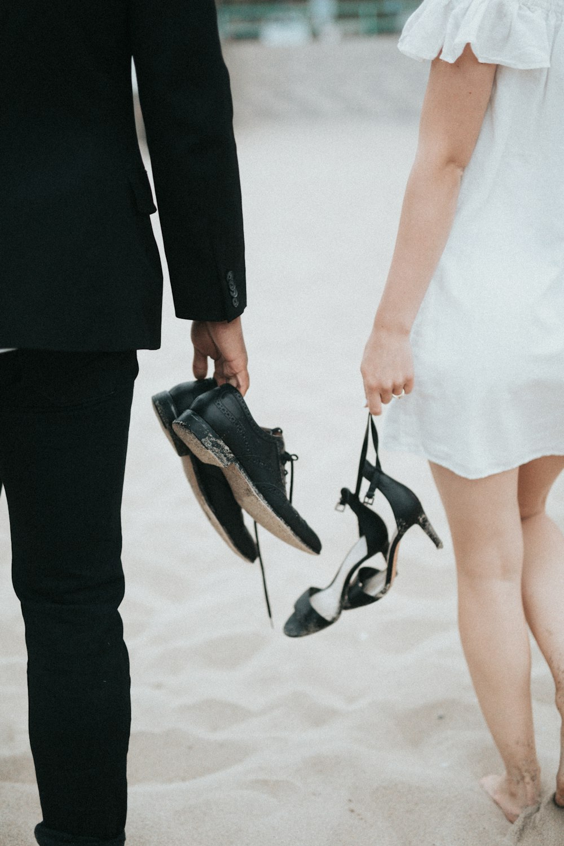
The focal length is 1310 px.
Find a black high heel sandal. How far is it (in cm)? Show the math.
Pixel: (374, 541)
Opposite edges: (313, 633), (396, 480)
Apparent size = sqrt((396 - 313)**2 + (633 - 480)**2) = 174 px
Actual size ~ 22.7 cm
Depth = focal length * actual size / apparent size = 1310 * 22.7 / 174 = 170.9 cm
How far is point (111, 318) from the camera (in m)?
1.393
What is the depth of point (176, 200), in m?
1.441
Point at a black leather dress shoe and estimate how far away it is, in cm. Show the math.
Pixel: (203, 472)
Opposite edges: (171, 389), (247, 560)
Apparent size = sqrt((247 - 171)**2 + (560 - 389)**2) = 187 px
Actual size ~ 24.3 cm
Depth = focal length * actual size / apparent size = 1310 * 24.3 / 187 = 170.2 cm
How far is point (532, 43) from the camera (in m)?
1.397
